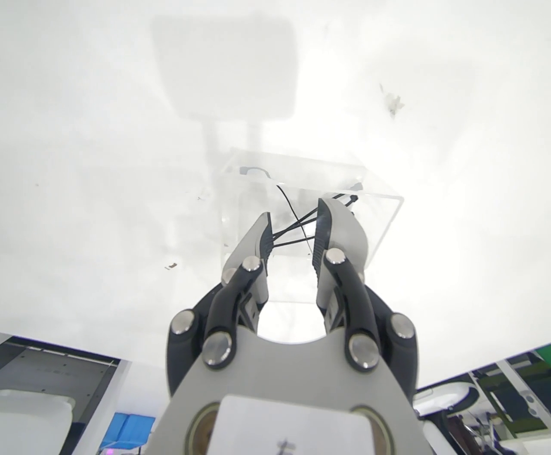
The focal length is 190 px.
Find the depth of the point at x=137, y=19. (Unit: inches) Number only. 3.4
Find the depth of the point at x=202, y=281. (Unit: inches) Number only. 7.1
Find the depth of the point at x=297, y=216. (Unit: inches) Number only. 5.9
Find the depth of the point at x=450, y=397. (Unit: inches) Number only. 60.0
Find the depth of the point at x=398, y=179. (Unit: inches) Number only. 5.5
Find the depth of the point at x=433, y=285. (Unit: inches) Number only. 8.2
